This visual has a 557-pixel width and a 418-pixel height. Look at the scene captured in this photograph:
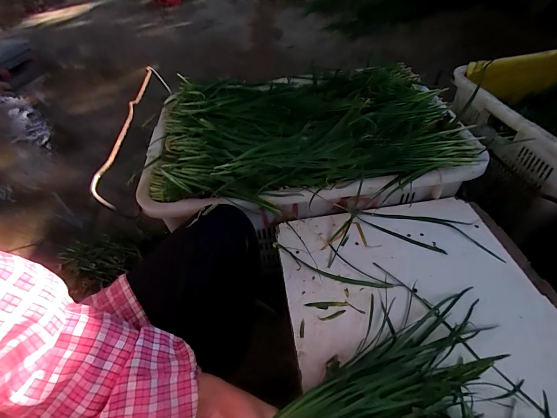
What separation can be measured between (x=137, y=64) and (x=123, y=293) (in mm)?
1670

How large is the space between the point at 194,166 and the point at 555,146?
69.5 centimetres

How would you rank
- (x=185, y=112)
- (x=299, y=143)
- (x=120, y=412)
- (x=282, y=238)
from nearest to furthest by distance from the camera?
(x=120, y=412) → (x=282, y=238) → (x=299, y=143) → (x=185, y=112)

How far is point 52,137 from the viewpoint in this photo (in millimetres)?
1289

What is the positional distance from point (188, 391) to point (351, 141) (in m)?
0.514

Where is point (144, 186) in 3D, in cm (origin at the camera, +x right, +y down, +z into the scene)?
(-25.3, -4.3, 58.0)

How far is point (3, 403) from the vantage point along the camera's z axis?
0.238 meters

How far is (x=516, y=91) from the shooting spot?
869 millimetres

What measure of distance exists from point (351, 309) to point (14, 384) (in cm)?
38.7

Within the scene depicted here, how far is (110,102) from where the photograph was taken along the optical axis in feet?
4.851

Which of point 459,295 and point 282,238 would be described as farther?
point 282,238

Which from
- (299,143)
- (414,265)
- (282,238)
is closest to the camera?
(414,265)

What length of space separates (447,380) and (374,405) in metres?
0.107

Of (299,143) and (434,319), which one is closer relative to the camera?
(434,319)

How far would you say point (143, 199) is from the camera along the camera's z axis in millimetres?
559

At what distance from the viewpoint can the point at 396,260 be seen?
0.512 metres

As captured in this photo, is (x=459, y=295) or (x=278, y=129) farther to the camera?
(x=278, y=129)

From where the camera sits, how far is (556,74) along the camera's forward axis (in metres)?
0.848

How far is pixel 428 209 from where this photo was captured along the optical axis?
1.915 feet

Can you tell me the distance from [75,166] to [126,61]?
890 mm

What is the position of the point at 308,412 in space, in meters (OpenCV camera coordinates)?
(0.033, 0.224, 0.338)

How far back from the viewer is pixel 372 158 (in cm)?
54.4

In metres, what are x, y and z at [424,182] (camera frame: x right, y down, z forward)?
(0.264, -0.047, 0.554)
